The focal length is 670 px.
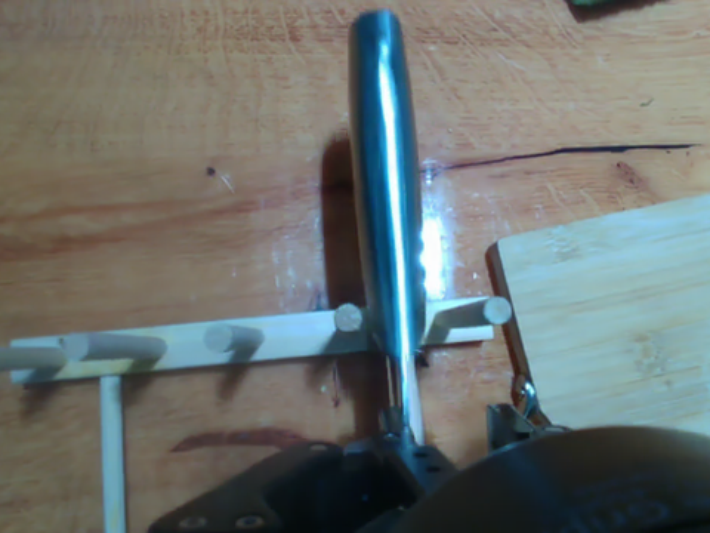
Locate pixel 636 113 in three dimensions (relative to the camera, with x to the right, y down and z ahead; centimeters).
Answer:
(13.7, -7.5, 33.2)

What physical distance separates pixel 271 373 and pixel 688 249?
7.71 inches

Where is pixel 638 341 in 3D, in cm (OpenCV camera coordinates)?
(12.4, 3.3, 29.8)

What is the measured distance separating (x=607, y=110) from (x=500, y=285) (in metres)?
0.104

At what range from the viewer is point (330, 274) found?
316 millimetres

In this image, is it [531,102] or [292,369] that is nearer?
[292,369]

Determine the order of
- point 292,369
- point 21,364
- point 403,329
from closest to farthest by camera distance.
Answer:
point 403,329
point 21,364
point 292,369

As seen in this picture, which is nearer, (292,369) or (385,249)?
(385,249)

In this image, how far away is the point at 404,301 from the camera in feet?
0.716

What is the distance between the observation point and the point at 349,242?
31.9 cm

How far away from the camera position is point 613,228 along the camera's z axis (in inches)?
12.01

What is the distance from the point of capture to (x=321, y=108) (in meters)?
0.328

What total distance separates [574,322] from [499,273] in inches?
1.52

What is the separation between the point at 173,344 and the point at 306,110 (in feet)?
0.424

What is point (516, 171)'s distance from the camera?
0.327 metres

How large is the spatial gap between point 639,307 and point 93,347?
22.7cm

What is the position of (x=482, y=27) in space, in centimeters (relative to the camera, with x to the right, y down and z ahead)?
(6.4, -11.9, 33.7)

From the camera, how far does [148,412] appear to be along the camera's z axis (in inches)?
12.01

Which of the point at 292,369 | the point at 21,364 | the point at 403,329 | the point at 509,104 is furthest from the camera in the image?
the point at 509,104

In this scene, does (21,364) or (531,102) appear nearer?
(21,364)

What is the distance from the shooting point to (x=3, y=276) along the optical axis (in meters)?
0.312

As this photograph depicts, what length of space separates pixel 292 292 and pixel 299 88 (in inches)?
3.98

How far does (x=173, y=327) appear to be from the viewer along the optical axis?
11.69 inches
